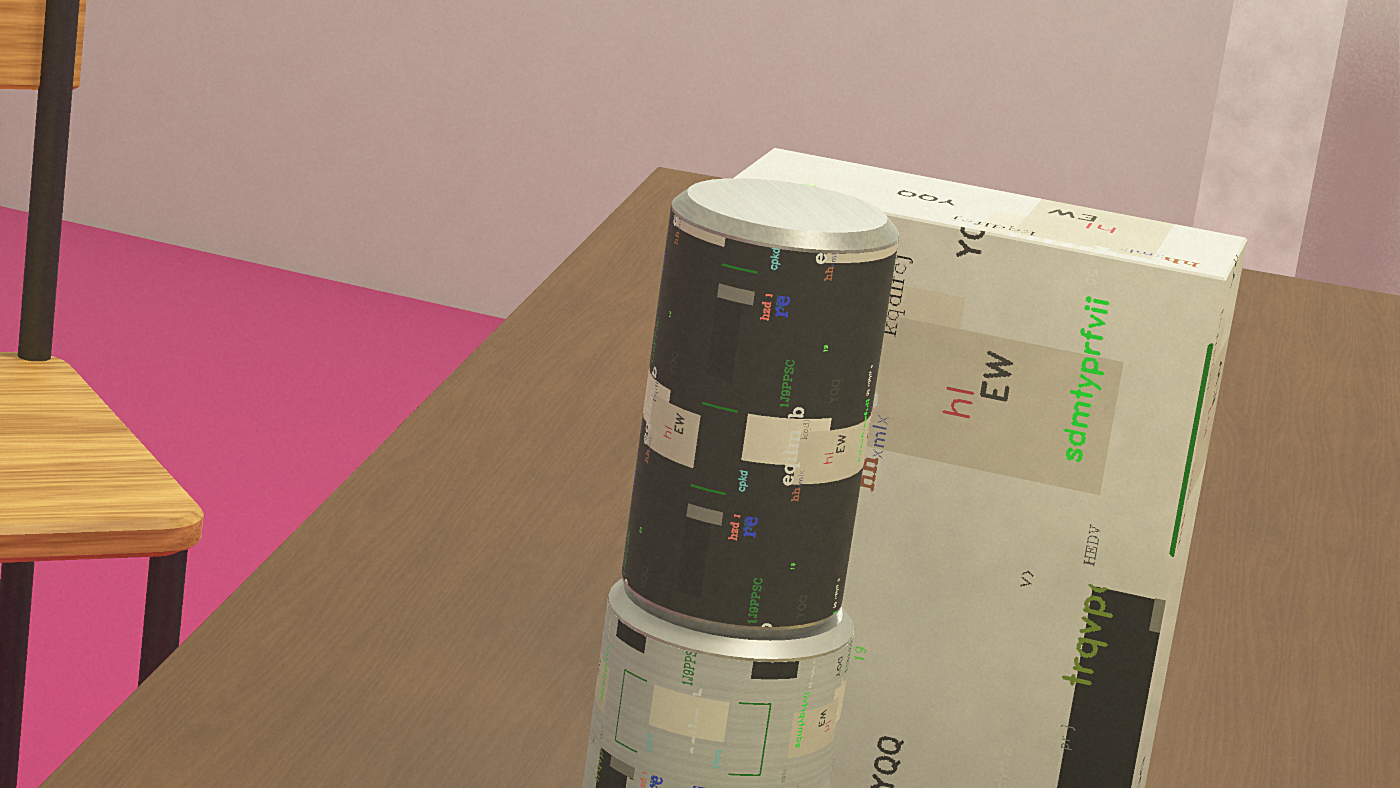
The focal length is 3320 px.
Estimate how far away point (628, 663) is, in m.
0.971
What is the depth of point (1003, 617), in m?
1.090
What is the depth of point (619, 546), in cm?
135.0
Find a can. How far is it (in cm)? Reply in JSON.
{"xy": [758, 405], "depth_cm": 93.5}
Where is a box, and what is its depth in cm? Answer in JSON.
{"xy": [1023, 482], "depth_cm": 107.7}
